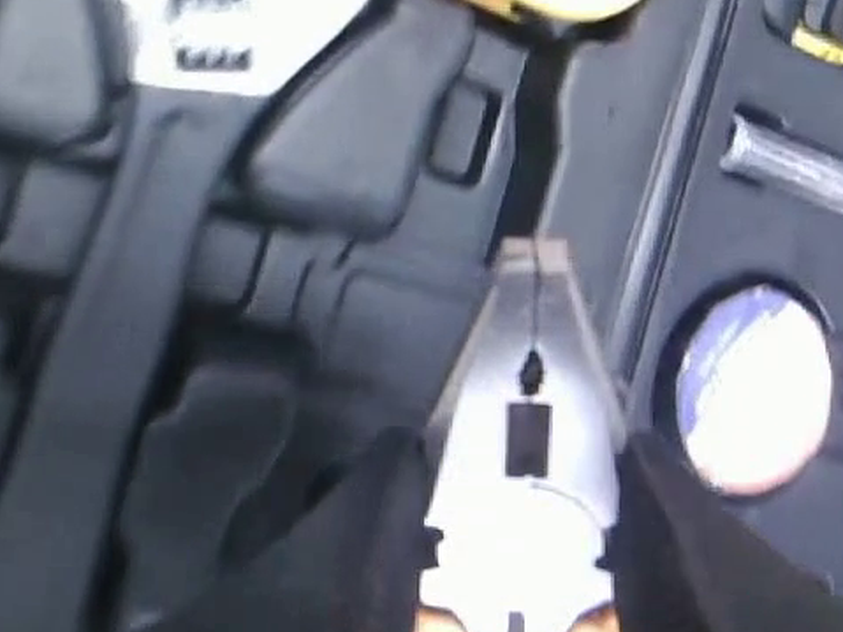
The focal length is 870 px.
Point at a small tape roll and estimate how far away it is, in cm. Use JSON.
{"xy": [755, 367], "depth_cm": 22.3}
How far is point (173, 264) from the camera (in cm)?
16.6
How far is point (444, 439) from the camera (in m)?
0.111
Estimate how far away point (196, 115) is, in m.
0.165
